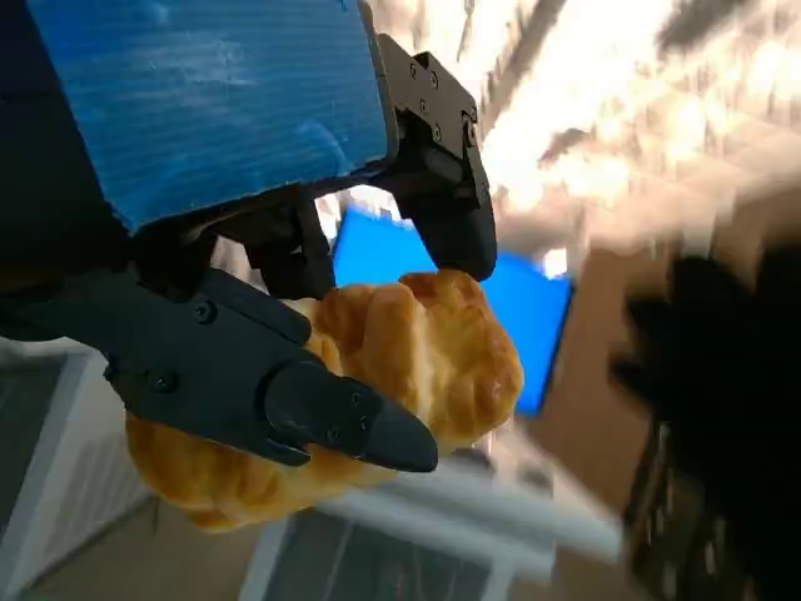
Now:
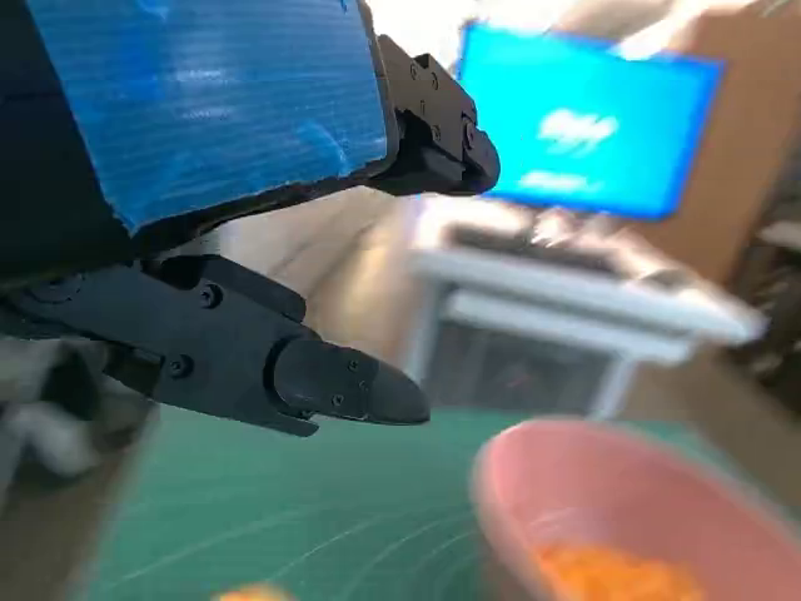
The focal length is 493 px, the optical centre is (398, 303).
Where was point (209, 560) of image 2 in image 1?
out of view
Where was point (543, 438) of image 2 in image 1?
out of view
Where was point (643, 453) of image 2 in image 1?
out of view
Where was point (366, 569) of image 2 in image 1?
out of view
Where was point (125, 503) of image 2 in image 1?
out of view
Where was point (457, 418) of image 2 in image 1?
out of view
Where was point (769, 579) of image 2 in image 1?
out of view
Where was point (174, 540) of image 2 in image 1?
out of view
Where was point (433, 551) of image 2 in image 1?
out of view
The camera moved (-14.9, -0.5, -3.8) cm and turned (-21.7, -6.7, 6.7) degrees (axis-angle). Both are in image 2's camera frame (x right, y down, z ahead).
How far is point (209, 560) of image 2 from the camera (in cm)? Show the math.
Same point in image 1: out of view, so can't triangulate
Depth by eye ≈ 29.6 cm
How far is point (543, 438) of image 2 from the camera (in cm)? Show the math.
Same point in image 1: out of view, so can't triangulate
Depth by eye ≈ 33.7 cm
